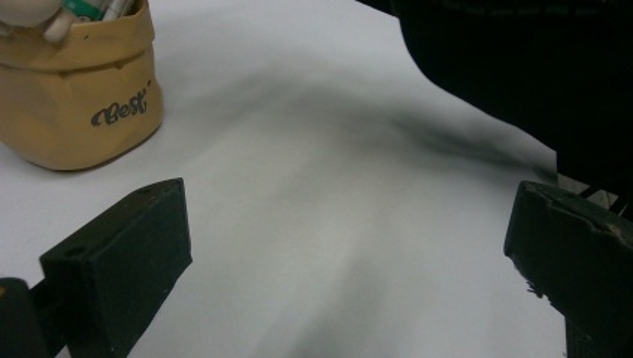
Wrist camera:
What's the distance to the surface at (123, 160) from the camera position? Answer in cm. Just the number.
19.0
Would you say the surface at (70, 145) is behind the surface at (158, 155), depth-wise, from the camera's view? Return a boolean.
False
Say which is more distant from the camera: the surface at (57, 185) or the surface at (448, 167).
surface at (448, 167)
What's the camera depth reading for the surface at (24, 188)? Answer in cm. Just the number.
16.3
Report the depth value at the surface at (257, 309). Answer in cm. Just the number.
14.8
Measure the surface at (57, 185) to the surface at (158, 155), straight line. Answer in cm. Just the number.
5.2
